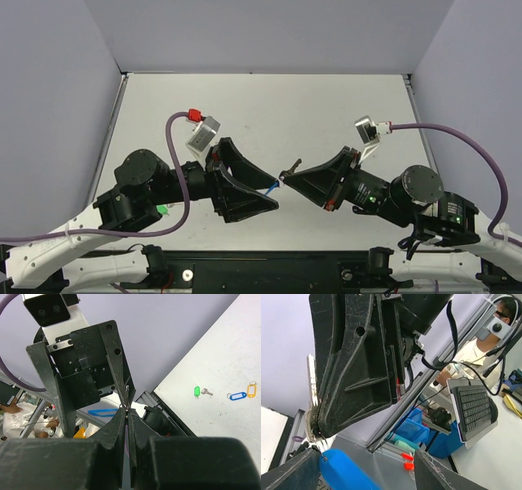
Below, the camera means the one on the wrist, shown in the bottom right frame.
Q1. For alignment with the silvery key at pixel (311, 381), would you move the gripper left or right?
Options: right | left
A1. left

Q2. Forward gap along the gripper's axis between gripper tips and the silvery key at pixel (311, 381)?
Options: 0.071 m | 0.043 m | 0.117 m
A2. 0.043 m

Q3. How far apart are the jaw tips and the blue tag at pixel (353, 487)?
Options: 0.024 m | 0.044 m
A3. 0.024 m

